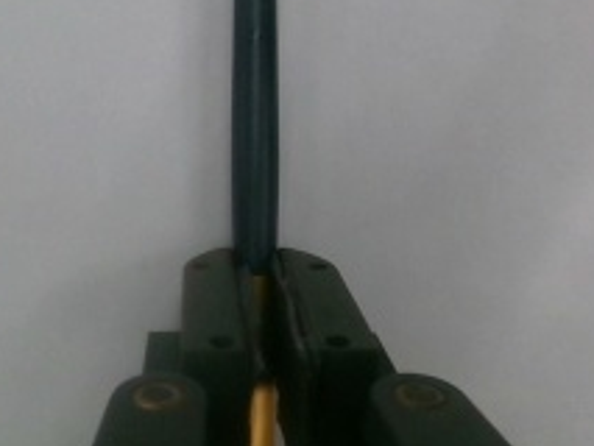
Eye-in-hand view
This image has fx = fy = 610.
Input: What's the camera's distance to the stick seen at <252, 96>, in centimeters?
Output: 10.9
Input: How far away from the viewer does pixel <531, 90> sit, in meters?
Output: 0.127
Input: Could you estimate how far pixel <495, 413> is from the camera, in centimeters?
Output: 12.2
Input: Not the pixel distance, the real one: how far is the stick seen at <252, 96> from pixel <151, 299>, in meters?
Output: 0.041
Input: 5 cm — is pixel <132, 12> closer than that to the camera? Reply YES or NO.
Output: NO
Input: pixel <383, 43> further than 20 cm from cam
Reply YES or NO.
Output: NO
